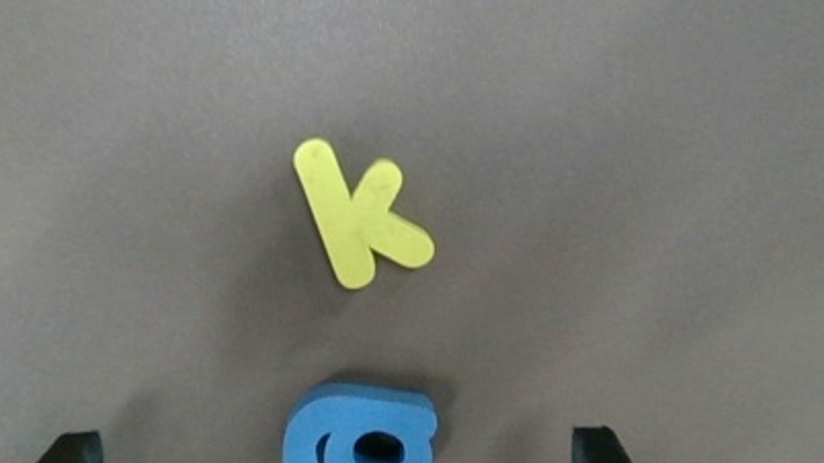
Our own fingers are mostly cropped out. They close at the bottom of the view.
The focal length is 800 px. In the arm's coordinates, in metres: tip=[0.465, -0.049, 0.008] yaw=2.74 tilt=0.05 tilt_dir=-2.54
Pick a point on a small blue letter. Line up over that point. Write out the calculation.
Small blue letter: at (361, 435)
Spot straight below the gripper: (340, 423)
Error right in the picture ≈ 0.005 m
Error up in the picture ≈ -0.003 m
Picture right, in the arm's axes = (cos(yaw), sin(yaw)) = (cos(2.74), sin(2.74)) = (-0.920, 0.391)
Picture up, in the arm's axes = (-sin(yaw), cos(yaw)) = (-0.391, -0.920)
Move = error right * picture right + error up * picture up = 0.005 * (-0.920, 0.391) + (-0.003) * (-0.391, -0.920) = (-0.003, 0.005) m
Target = tip + move = (0.465, -0.049) + (-0.003, 0.005) = (0.462, -0.044) m
Distance to move = sqrt((-0.003)^2 + 0.005^2) = 0.006 m
Lined up before moving (within 0.02 m)? 0.006 < 0.02, so yes
